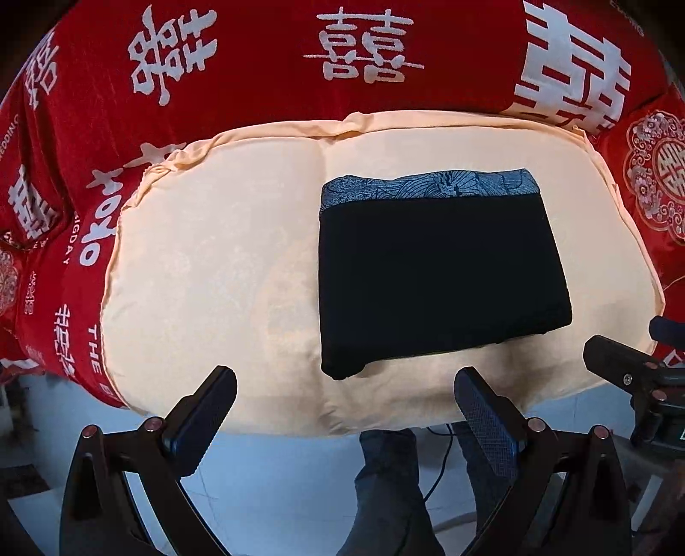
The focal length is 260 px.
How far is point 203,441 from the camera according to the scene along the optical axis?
75 millimetres

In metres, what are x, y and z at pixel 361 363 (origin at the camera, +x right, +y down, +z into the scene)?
(0.020, 0.074, 0.256)

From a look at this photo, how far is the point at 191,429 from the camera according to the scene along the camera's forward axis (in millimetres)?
69

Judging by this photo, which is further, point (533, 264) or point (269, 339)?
point (269, 339)

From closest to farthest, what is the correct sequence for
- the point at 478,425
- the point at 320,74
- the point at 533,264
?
the point at 478,425, the point at 533,264, the point at 320,74

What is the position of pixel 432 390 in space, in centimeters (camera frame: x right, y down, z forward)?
(11.7, 12.9, 30.7)

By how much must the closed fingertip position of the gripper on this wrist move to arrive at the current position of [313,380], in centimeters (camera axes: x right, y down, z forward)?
(-3.6, 8.2, 19.4)

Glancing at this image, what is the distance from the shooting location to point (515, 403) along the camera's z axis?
0.300 meters

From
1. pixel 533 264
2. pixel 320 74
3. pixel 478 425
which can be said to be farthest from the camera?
pixel 320 74

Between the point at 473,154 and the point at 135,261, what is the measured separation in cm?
63.0

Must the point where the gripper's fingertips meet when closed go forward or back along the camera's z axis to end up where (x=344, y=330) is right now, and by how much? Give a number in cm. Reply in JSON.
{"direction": "forward", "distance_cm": 12.3}

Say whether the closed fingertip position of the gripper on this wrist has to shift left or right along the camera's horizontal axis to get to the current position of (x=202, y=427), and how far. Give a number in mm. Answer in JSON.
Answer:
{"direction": "left", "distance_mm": 51}

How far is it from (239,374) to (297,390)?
0.270 feet

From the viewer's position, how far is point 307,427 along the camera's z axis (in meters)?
0.328

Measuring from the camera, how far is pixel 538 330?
0.221 m

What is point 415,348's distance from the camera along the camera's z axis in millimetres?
243

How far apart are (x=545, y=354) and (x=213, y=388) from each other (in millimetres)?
396

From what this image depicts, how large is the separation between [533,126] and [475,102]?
144mm

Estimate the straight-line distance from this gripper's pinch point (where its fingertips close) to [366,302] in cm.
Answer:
12.8

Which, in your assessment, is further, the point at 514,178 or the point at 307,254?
the point at 307,254

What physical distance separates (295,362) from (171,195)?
0.397m

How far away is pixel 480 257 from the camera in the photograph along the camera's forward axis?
0.795ft

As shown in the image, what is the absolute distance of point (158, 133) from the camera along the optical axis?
364 mm

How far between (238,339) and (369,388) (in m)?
0.186

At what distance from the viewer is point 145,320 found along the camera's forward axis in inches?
13.66

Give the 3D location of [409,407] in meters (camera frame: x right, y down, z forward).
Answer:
(0.089, 0.155, 0.315)
